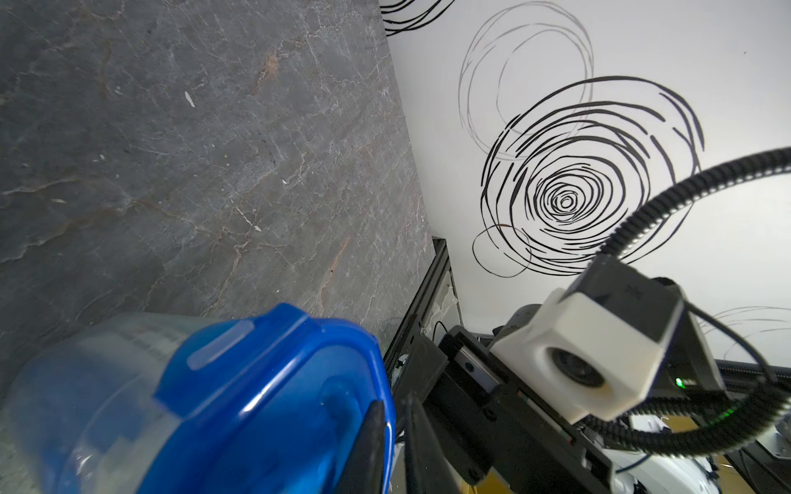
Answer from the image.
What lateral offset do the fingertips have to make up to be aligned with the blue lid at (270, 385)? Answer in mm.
left 28
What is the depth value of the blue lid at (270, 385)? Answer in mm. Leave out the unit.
63
